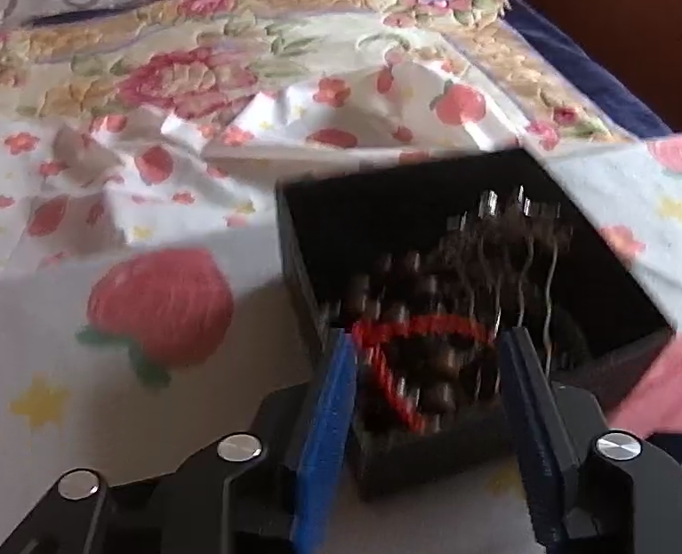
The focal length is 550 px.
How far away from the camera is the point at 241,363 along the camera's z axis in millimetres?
241

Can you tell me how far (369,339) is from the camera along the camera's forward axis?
0.641 feet

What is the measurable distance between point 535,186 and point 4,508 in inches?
11.26

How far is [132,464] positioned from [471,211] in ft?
0.65

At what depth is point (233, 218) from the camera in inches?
26.61

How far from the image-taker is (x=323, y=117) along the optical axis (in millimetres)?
847

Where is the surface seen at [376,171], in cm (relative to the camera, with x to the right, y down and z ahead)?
(1.6, -4.7, 24.1)

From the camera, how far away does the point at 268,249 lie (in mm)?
287

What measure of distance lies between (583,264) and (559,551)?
0.18 m

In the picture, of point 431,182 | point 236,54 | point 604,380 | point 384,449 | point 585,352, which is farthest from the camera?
point 236,54

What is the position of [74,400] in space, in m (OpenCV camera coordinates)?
(-0.122, 0.058, 0.224)

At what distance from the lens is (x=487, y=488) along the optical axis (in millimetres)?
200

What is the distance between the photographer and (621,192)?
31.8cm

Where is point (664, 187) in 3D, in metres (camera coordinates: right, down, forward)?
(0.220, -0.058, 0.323)

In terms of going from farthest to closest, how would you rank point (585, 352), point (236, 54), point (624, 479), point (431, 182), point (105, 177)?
point (236, 54) → point (105, 177) → point (431, 182) → point (585, 352) → point (624, 479)

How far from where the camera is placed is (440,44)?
105.8 cm

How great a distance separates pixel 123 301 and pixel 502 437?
0.619ft

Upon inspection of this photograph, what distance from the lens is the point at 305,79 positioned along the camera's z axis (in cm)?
94.0

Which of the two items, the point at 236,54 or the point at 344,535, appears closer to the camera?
the point at 344,535

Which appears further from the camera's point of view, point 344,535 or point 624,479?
point 344,535

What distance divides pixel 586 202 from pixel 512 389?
25.1 cm

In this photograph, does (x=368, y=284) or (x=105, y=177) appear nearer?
(x=368, y=284)

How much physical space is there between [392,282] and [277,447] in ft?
0.52
